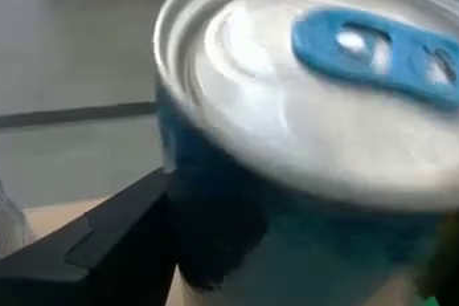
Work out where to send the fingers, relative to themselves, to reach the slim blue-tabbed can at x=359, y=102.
Right by 0.4 centimeters / up by 3.4 centimeters / back by 3.5 centimeters.
